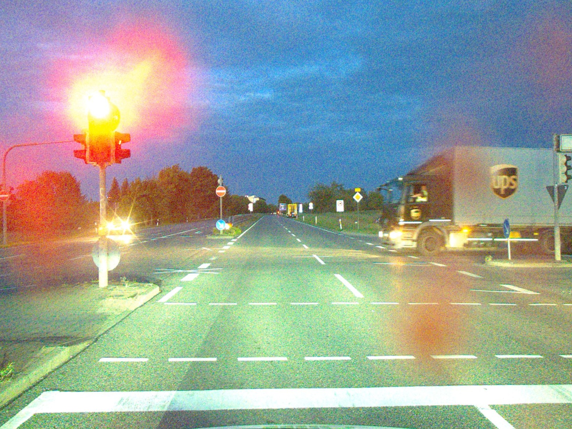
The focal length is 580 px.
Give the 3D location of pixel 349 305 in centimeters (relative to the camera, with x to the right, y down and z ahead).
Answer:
(106, 145, 970)

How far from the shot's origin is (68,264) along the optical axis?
18.2 m

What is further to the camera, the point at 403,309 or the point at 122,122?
the point at 122,122

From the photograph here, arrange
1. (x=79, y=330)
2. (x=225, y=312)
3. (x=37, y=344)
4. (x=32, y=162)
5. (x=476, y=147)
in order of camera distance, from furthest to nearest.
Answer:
1. (x=32, y=162)
2. (x=476, y=147)
3. (x=225, y=312)
4. (x=79, y=330)
5. (x=37, y=344)

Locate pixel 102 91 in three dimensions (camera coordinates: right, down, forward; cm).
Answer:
(-339, -217, 1060)

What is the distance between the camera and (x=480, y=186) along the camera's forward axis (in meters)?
22.1

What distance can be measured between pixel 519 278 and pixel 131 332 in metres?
10.3

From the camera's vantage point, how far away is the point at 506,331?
760 cm

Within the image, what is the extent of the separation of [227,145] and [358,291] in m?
24.6

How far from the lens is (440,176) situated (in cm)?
2212

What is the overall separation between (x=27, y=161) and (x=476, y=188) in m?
26.2

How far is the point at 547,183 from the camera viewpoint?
73.1 ft

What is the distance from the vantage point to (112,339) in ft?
23.1

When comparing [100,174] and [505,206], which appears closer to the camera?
[100,174]

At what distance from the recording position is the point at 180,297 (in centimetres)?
1050

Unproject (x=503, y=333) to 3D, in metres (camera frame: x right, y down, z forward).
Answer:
(2.80, 1.45, 7.46)

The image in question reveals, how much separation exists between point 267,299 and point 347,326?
111 inches

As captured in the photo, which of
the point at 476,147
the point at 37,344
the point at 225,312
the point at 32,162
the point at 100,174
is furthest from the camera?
the point at 32,162

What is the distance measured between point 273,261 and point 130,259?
511cm

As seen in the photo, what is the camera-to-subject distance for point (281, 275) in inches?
562

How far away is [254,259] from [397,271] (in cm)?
547

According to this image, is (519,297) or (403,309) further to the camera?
(519,297)

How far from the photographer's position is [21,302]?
930cm
